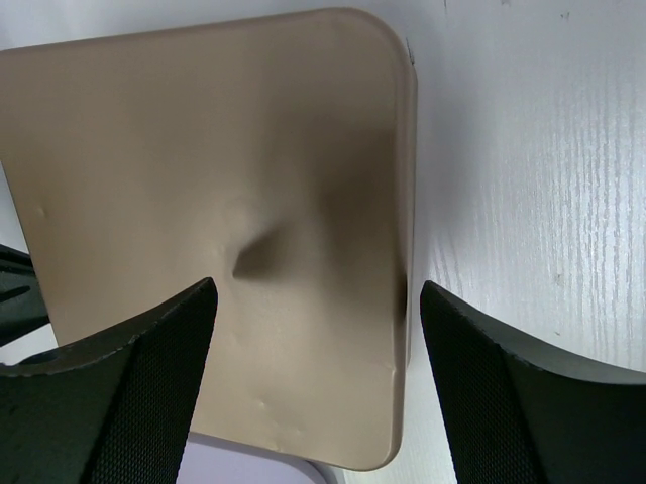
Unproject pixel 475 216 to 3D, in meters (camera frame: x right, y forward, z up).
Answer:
(0.070, 0.184, 0.012)

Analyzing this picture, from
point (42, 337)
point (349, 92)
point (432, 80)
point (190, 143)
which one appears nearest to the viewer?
point (349, 92)

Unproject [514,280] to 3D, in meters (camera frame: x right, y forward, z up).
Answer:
(0.090, 0.187, -0.019)

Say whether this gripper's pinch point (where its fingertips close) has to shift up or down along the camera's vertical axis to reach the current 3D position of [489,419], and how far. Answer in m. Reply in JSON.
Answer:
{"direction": "down", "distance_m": 0.022}

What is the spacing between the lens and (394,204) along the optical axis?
0.446ft

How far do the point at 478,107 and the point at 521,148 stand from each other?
0.083 ft

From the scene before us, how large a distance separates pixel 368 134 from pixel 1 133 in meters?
0.168

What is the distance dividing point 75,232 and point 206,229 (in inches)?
2.89

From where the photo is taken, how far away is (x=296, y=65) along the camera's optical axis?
5.13 inches

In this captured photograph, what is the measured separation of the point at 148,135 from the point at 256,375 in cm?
11.2

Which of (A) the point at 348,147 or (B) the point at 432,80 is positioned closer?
(A) the point at 348,147

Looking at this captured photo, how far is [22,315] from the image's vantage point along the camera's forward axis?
0.224 meters

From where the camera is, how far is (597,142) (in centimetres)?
15.8

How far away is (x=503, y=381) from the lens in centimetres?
8.1

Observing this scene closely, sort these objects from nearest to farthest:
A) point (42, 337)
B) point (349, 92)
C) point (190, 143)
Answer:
point (349, 92) < point (190, 143) < point (42, 337)

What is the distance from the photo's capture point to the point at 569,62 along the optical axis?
15.3cm

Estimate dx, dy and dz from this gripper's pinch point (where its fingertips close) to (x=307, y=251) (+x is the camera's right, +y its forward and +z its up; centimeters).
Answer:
(-0.4, 0.1, 1.4)

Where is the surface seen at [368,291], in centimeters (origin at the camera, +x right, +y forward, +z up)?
(1.7, 14.9, -1.9)

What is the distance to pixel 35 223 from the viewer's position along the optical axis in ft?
0.626

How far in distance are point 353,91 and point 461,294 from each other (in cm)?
11.9

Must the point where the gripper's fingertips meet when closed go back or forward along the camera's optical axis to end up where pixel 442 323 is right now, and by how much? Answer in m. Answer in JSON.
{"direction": "back", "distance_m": 0.028}

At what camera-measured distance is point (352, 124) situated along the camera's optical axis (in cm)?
13.1

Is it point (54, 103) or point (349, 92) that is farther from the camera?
point (54, 103)

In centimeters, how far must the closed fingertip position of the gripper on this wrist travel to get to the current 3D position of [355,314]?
1.9

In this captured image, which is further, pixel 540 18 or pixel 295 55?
pixel 540 18

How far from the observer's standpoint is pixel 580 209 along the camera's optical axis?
0.168 metres

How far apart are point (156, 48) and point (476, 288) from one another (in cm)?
17.3
